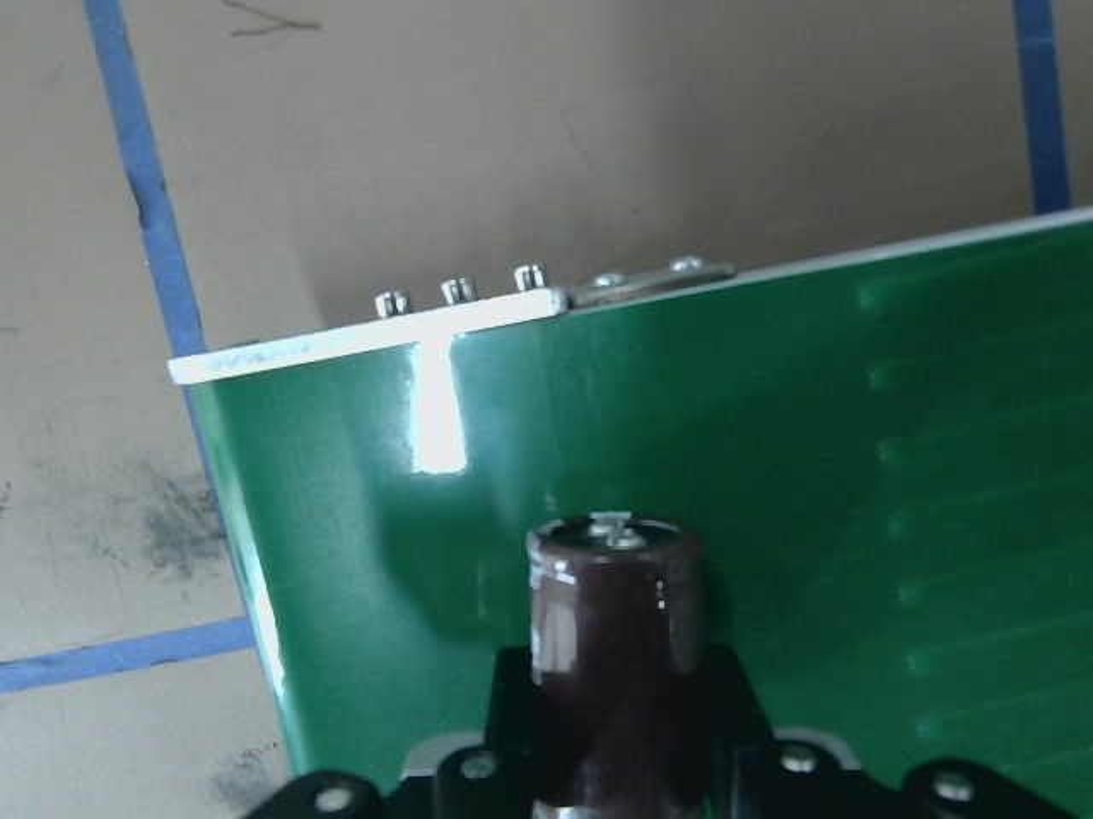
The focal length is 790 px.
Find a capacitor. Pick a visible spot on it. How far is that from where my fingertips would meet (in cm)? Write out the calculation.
Where the fingertips would meet: pixel (612, 695), depth ≈ 16.0 cm
Capacitor: pixel (617, 575), depth ≈ 13.2 cm
Ahead = object depth - fingertip depth = 13.2 - 16.0 = -2.8 cm
Right of the fingertips ≈ -0.1 cm
Down from the fingertips ≈ -3.0 cm
Straight-line distance = sqrt(ahead^2 + right^2 + down^2) = sqrt((-2.8)^2 + (-0.1)^2 + (-3.0)^2) = 4.1 cm
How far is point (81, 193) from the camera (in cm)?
22.1
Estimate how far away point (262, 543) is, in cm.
16.5
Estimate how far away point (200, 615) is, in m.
0.240
